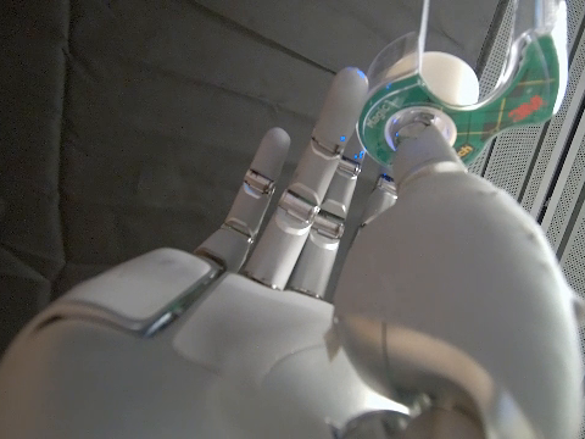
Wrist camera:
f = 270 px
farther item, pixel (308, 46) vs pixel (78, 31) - Pixel (308, 46)
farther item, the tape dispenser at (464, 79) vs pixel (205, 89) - Pixel (205, 89)
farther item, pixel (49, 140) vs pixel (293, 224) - Pixel (49, 140)
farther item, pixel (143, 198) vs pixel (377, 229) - Pixel (143, 198)
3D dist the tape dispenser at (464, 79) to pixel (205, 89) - 42.9 cm
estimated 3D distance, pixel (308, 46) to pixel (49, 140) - 40.9 cm
